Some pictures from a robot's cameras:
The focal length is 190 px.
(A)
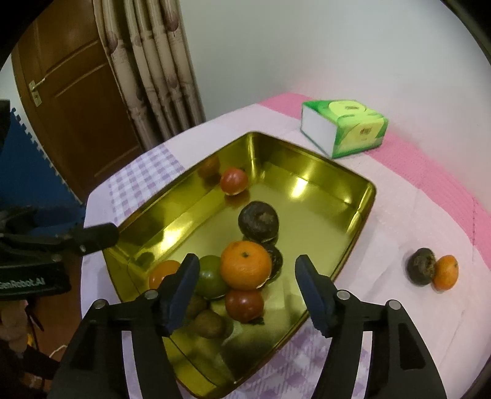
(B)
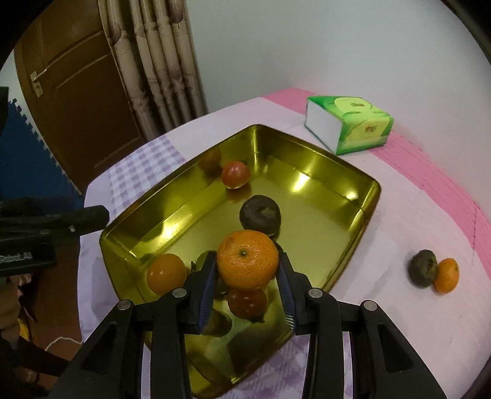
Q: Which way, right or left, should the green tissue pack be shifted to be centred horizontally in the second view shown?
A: Left
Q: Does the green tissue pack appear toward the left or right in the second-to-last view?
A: Right
